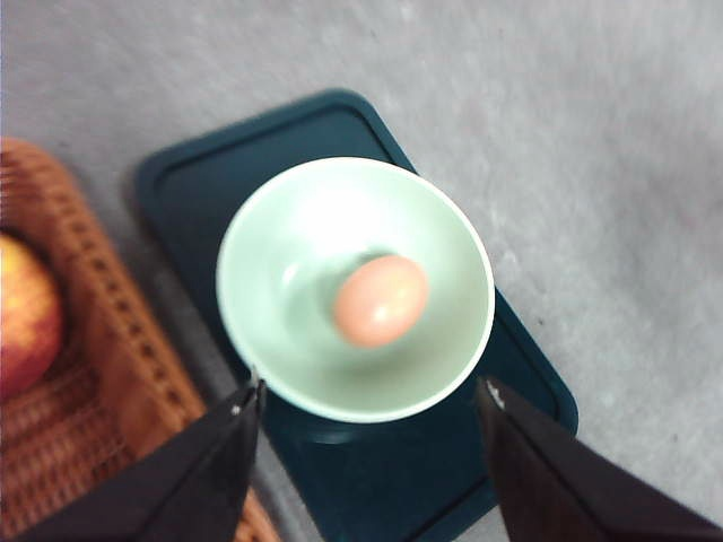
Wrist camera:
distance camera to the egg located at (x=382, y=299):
27.7cm
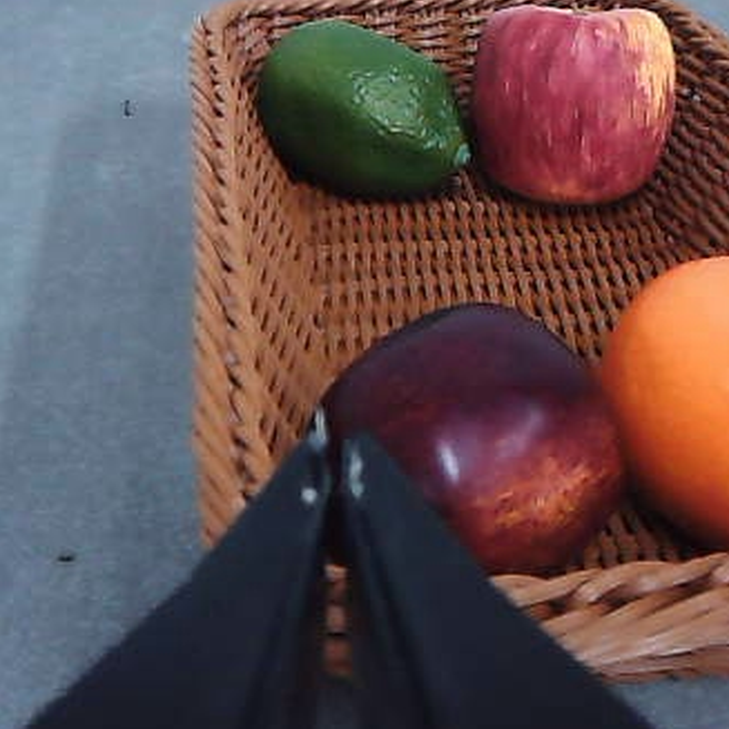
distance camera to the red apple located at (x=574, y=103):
33.0cm
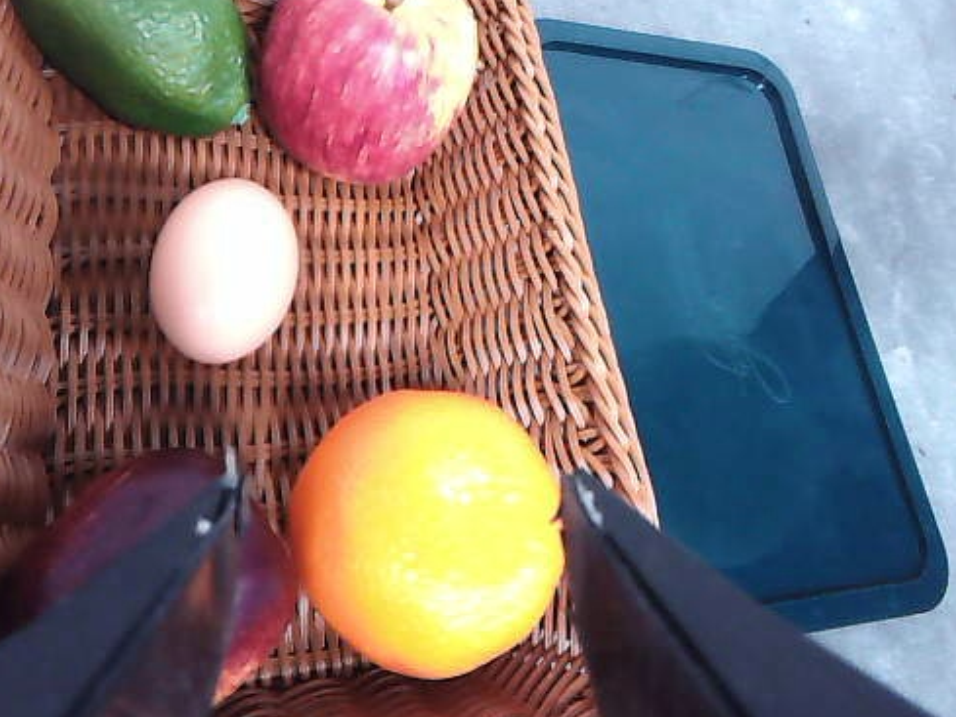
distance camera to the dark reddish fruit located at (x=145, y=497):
20.8cm
